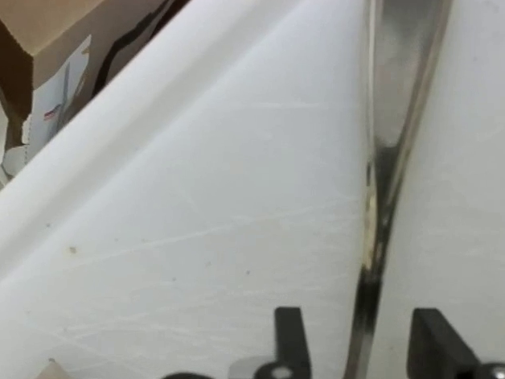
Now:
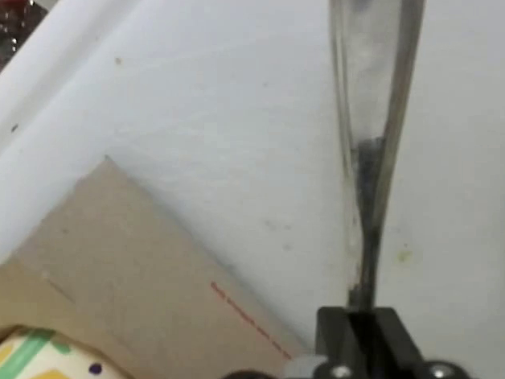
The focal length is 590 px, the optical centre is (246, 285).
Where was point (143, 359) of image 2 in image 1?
out of view
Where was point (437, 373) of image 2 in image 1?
on the gripper
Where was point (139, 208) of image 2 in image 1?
out of view
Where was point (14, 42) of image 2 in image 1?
out of view
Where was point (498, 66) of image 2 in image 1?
out of view
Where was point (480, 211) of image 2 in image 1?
out of view
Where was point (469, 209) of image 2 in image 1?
out of view
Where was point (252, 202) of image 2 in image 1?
out of view
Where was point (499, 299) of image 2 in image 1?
out of view
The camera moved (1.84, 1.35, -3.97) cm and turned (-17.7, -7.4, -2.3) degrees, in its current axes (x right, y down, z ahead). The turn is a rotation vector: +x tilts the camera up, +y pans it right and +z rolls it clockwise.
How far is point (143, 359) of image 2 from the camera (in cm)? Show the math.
Match in image 1: out of view, so can't triangulate
Depth ≈ 21.4 cm
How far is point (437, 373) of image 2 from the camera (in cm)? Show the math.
Match in image 1: it moves with the camera, so can't triangulate
Depth ≈ 12.6 cm
